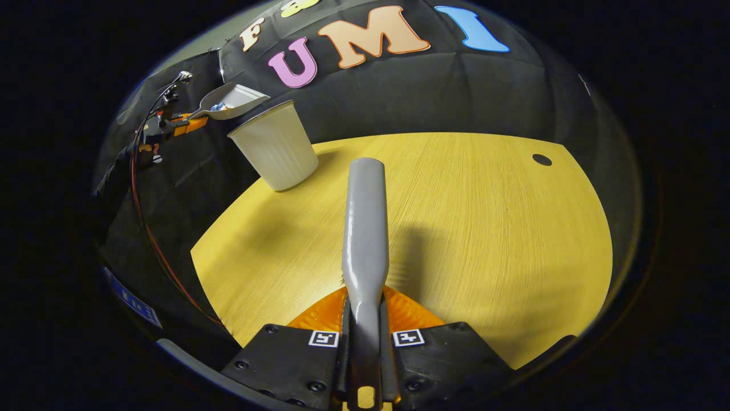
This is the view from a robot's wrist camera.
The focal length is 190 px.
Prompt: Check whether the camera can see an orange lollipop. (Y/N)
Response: N

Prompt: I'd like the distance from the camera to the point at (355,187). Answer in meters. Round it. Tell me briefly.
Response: Maybe 0.15 metres.

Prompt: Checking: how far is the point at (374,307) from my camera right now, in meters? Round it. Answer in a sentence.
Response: Its depth is about 0.10 metres.

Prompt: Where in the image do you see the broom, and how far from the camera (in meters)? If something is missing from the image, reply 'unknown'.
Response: (365,228), 0.13 metres

